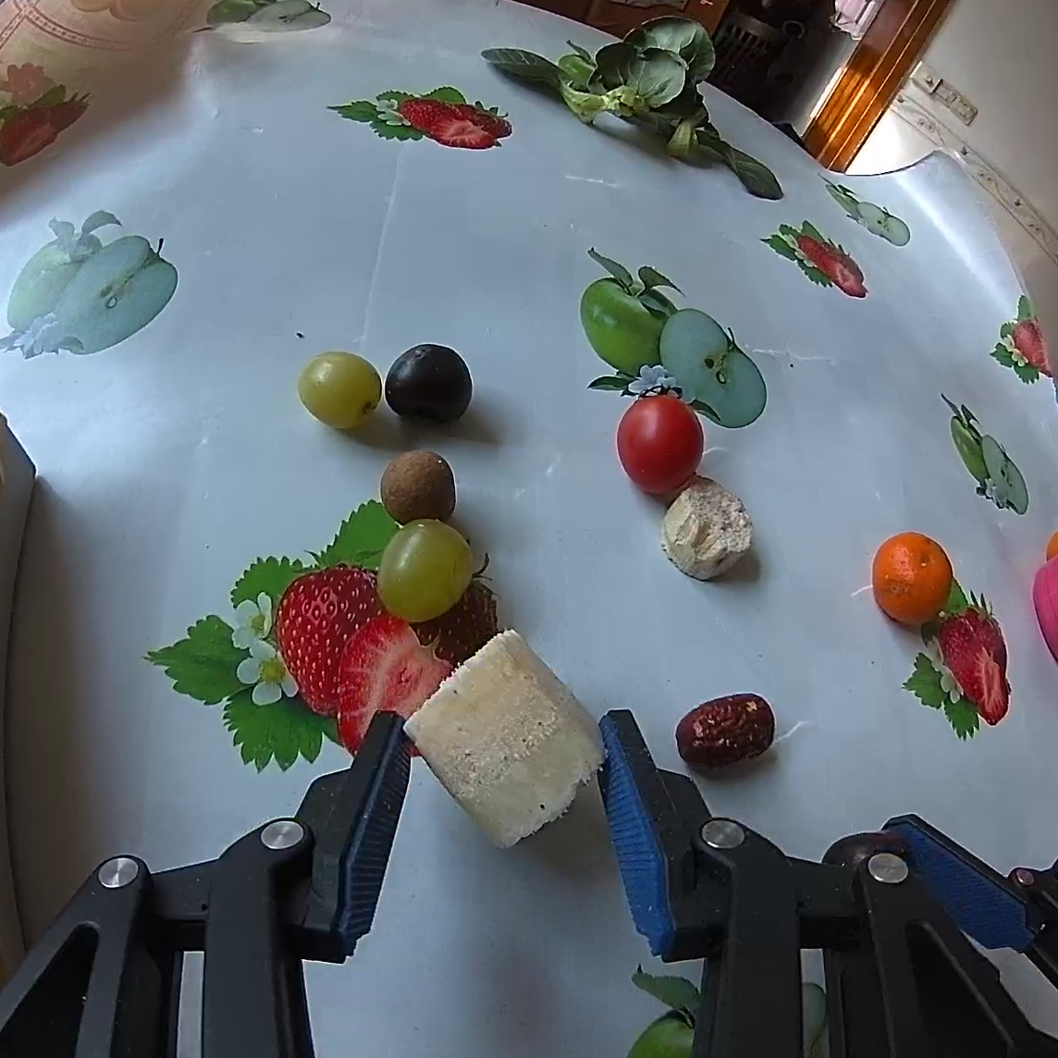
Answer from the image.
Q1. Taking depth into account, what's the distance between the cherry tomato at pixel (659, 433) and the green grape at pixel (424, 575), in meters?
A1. 0.090 meters

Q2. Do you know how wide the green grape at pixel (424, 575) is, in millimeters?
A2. I'd estimate 23 millimeters.

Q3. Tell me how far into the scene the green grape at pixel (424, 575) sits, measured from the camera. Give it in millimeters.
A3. Close to 143 millimeters.

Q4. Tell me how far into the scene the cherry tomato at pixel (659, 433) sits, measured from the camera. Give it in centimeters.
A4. I'd estimate 17.5 centimeters.

